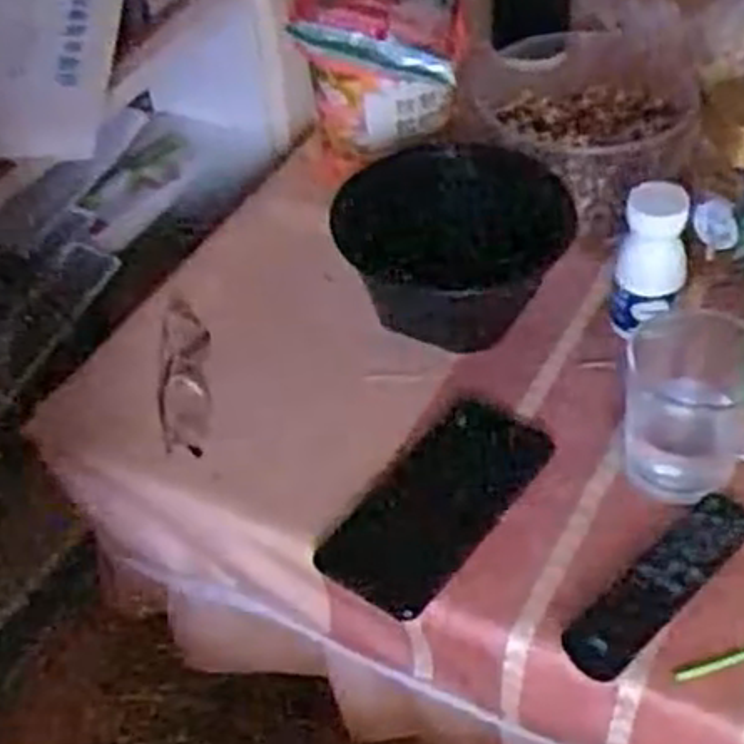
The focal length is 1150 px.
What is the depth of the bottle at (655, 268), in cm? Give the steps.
Edge pixels: (646, 181), (629, 336)
True span parallel to the image plane ≈ 10.4 cm
Span in pixels = √((646 - 629)² + (336 - 181)²) = 156 px
Depth = focal length · true span / span in pixels = 1150 · 10.4 / 156 = 76.7 cm
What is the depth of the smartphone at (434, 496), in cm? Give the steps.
Edge pixels: (512, 414), (356, 596)
True span parallel to the image plane ≈ 14.8 cm
Span in pixels = √((512 - 356)² + (596 - 414)²) = 240 px
Depth = focal length · true span / span in pixels = 1150 · 14.8 / 240 = 70.9 cm
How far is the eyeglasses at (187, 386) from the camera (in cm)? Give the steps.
Edge pixels: (182, 297), (182, 449)
True span parallel to the image plane ≈ 10.3 cm
Span in pixels = 449 - 297 = 152 px
Depth = focal length · true span / span in pixels = 1150 · 10.3 / 152 = 77.9 cm
